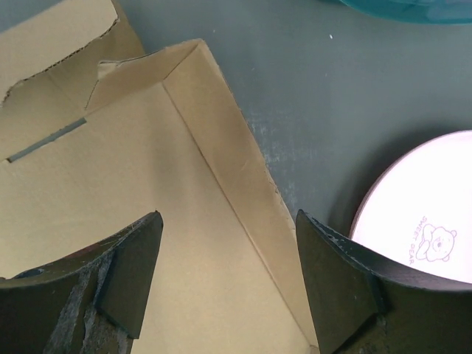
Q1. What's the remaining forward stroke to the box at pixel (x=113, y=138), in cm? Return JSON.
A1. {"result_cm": 7.4}

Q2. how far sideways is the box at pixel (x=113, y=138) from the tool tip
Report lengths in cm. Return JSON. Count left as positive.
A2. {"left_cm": 8.3}

